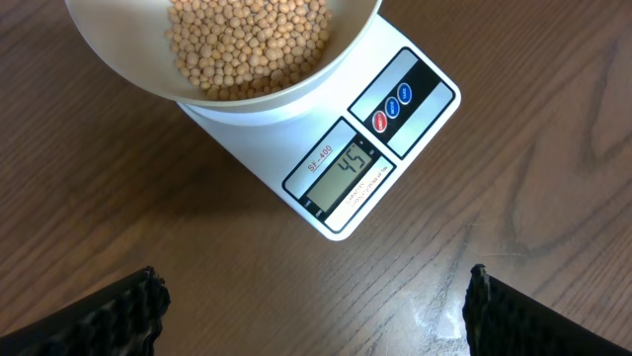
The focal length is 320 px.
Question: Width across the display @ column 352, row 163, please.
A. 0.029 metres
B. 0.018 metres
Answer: B

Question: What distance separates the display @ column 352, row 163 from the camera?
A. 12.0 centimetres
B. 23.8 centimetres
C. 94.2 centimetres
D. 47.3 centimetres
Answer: B

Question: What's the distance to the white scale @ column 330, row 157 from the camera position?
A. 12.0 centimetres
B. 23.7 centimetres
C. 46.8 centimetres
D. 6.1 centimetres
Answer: B

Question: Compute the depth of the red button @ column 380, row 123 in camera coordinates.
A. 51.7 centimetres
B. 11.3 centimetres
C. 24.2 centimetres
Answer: C

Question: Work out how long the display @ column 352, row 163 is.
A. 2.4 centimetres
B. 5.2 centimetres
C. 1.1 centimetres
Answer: B

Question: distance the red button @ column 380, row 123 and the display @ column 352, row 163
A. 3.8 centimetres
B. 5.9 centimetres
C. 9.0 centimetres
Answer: A

